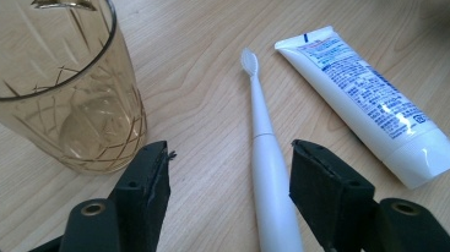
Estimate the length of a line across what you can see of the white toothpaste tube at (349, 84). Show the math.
Real size ~ 15.4 cm
Edge pixels: (301, 36), (439, 174)
Apparent size = sqrt((439 - 301)**2 + (174 - 36)**2) = 195 px
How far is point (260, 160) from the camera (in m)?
0.181
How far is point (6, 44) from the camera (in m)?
0.142
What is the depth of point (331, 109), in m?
0.220
